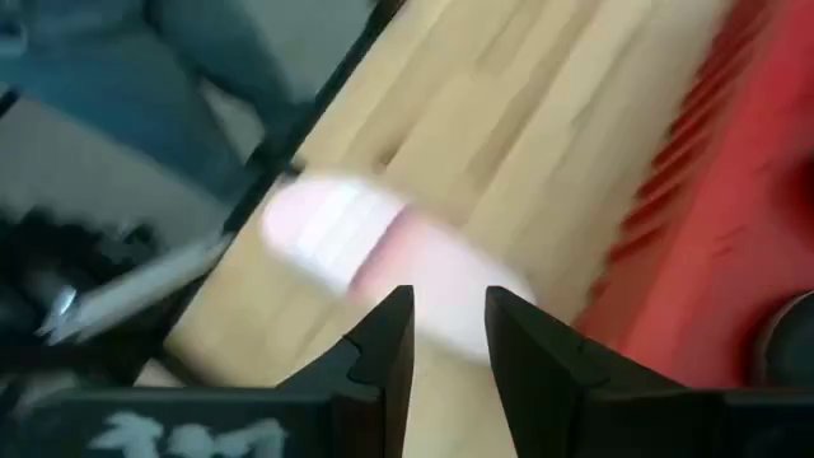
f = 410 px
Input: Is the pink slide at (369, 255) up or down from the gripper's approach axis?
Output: down
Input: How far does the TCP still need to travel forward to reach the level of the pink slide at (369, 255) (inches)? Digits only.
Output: 7.8
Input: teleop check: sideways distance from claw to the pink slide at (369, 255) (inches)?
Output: left 1.6
